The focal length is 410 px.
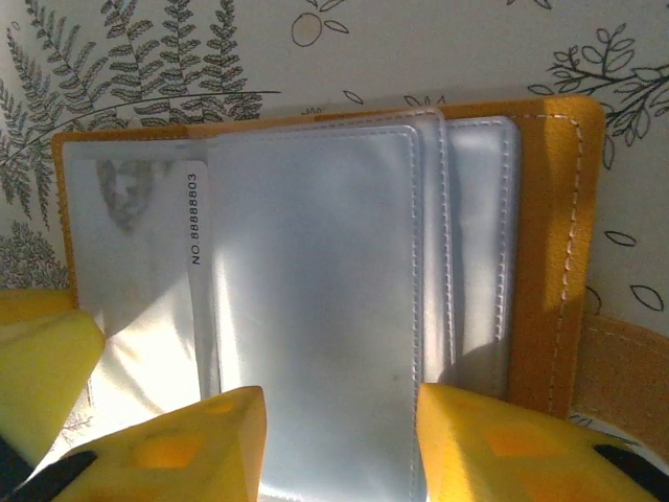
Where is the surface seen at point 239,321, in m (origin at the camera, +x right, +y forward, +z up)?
(-0.027, 0.111, -0.019)

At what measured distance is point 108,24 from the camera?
131 millimetres

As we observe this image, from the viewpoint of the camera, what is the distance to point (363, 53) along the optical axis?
0.09 meters

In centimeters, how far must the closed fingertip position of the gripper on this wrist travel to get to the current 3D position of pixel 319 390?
1.1

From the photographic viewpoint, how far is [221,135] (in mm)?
105

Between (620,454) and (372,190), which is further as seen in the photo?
(372,190)

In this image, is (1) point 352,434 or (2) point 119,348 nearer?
(1) point 352,434

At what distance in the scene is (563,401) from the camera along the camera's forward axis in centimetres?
8.0

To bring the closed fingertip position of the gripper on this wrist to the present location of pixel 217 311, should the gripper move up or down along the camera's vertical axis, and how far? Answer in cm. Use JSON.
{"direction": "up", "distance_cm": 1.9}

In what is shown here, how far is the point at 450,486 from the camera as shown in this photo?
2.80 inches

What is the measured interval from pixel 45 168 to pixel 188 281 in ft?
0.30

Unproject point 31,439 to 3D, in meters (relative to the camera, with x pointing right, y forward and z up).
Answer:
(-0.080, 0.106, -0.050)

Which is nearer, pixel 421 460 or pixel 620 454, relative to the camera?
pixel 620 454

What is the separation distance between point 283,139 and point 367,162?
0.071 feet

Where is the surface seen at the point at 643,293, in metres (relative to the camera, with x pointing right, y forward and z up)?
(0.058, 0.076, -0.008)

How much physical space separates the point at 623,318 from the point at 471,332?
29 millimetres

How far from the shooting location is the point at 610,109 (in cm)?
7.5

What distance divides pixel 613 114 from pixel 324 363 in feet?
0.26

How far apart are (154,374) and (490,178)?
4.56 inches

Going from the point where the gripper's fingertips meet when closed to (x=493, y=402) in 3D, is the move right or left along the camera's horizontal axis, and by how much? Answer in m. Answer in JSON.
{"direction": "right", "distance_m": 0.029}

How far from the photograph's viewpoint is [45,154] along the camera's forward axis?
156 millimetres

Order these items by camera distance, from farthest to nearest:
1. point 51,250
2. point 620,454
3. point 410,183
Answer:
point 51,250, point 410,183, point 620,454

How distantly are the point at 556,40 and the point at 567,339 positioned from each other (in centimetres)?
5.7

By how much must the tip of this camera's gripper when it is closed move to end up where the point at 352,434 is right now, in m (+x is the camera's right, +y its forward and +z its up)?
(0.003, 0.008, -0.010)

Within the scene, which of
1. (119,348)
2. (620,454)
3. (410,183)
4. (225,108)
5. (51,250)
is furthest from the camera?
(51,250)

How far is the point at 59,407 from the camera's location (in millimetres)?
114

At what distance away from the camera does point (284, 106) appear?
10.5 centimetres
